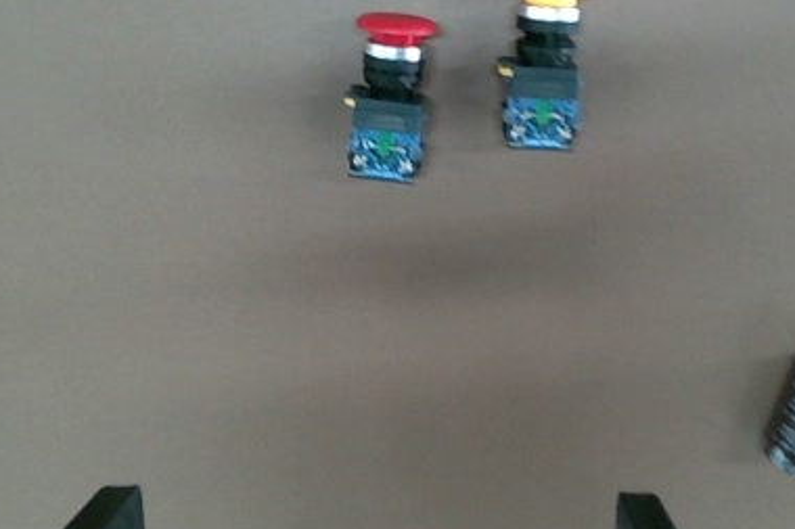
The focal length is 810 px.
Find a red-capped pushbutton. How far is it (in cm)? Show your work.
Pixel: (390, 28)
Edges: (365, 30), (438, 30)
Apparent size = 438 - 365 = 73 px
True size ~ 3.4 cm
Depth = focal length * true size / apparent size = 810 * 3.4 / 73 = 37.7 cm
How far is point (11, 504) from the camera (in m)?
0.489
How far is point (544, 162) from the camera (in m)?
0.420
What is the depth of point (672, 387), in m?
0.457
